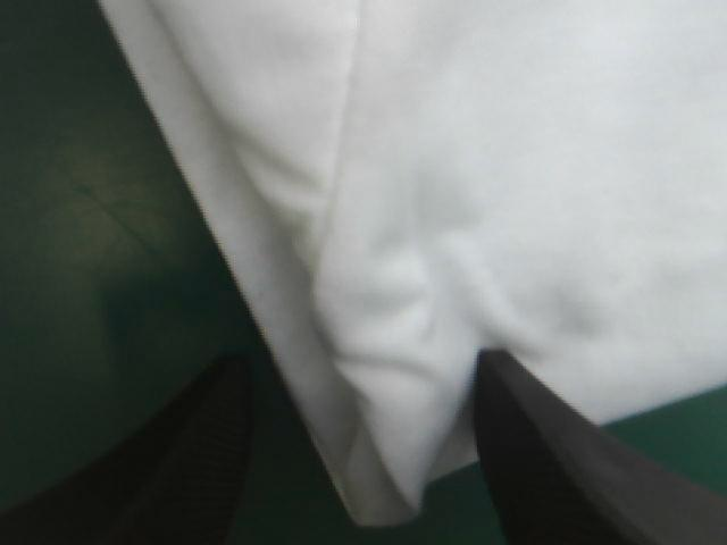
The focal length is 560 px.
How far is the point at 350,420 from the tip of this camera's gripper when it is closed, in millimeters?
8

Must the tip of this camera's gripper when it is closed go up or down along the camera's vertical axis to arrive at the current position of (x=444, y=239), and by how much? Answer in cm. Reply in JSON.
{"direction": "up", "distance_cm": 3.3}

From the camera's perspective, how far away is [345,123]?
3.75 inches

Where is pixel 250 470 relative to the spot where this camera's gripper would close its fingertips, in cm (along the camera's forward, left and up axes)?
(0.9, 2.6, -2.0)

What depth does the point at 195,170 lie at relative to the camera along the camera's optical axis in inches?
4.12

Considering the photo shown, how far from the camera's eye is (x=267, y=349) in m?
0.121

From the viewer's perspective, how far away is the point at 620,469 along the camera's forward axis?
2.91 inches

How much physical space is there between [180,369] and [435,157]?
7.0 centimetres

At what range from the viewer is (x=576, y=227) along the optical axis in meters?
0.120

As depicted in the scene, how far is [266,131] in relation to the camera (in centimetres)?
9.0

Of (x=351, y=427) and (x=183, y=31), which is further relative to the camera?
(x=351, y=427)

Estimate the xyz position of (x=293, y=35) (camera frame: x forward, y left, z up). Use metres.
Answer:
(0.088, 0.010, 0.033)

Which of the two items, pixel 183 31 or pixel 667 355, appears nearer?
pixel 183 31

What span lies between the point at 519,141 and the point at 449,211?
0.021 metres

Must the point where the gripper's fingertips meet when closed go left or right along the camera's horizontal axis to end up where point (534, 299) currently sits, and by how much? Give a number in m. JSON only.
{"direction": "right", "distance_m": 0.036}

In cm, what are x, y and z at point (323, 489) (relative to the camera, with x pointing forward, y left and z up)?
(13.2, 0.8, -5.7)

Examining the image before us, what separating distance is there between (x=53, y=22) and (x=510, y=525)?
0.391 ft

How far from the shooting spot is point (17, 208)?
0.358 ft

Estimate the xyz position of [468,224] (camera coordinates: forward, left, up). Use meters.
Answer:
(0.113, -0.022, 0.004)

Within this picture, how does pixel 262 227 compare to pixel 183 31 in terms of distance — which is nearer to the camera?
pixel 183 31

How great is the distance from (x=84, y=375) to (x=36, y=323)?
15 mm

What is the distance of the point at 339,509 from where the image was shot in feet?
0.437

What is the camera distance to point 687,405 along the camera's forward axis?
0.436ft

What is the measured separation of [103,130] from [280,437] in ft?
0.245

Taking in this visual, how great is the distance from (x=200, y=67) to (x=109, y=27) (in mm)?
28
